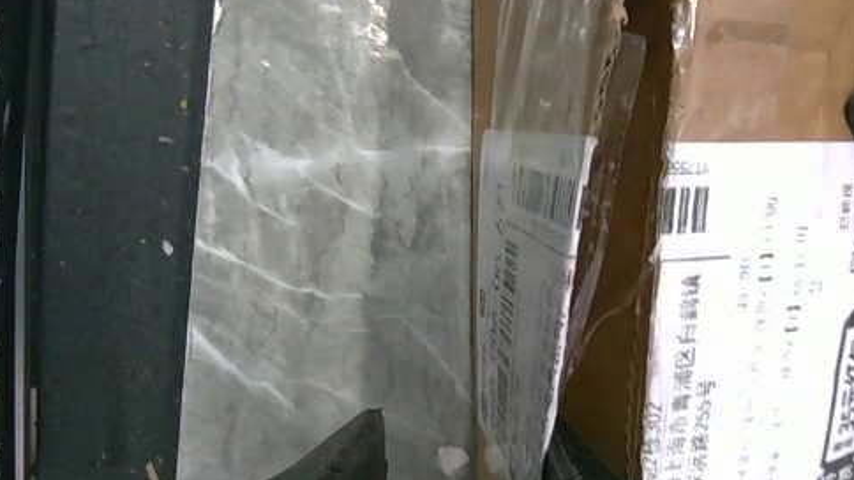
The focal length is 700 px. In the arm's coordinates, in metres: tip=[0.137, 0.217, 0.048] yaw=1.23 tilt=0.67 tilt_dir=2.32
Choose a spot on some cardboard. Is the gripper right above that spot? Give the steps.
Cardboard: pixel (764, 20)
Going straight down, the gripper lands at: (412, 369)
Offset right in the image ~ 0.039 m
Offset up in the image ~ 0.078 m
Image right, in the arm's axes = (cos(yaw), sin(yaw)) = (cos(1.23), sin(1.23)) = (0.334, 0.942)
Image up, in the arm's axes = (-sin(yaw), cos(yaw)) = (-0.942, 0.334)
Move = offset right * image right + offset up * image up = 0.039 * (0.334, 0.942) + 0.078 * (-0.942, 0.334) = (-0.060, 0.063) m
Target = tip + move = (0.137, 0.217) + (-0.060, 0.063) = (0.077, 0.280) m
Length of the move = sqrt((-0.060)**2 + 0.063**2) = 0.087 m
Lined up (within 0.02 m)? 0.087 >= 0.02, so no
